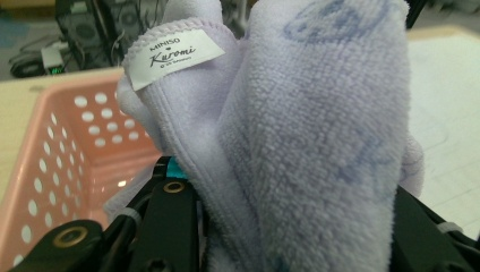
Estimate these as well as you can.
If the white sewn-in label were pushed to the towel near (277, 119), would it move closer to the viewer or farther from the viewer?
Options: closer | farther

closer

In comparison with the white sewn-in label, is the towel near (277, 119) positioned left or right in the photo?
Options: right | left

right

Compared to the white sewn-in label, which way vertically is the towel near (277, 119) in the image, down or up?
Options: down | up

down

